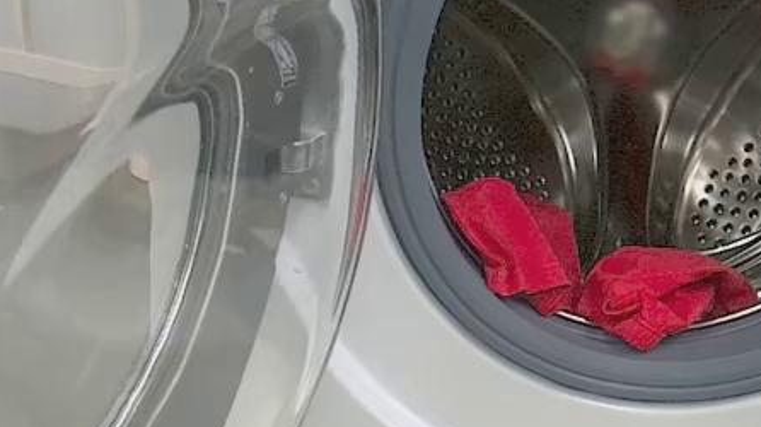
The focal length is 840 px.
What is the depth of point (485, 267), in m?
0.516
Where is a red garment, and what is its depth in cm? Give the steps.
Location: (657, 287)
Opposite edges: (587, 318), (719, 263)
Span in pixels = sqrt((719 - 587)^2 + (318 - 263)^2) = 143 px
Physical span ≈ 8.7 cm
Depth = focal length * physical span / span in pixels = 840 * 8.7 / 143 = 51.1 cm
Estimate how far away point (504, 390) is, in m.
0.500
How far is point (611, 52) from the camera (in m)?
0.682
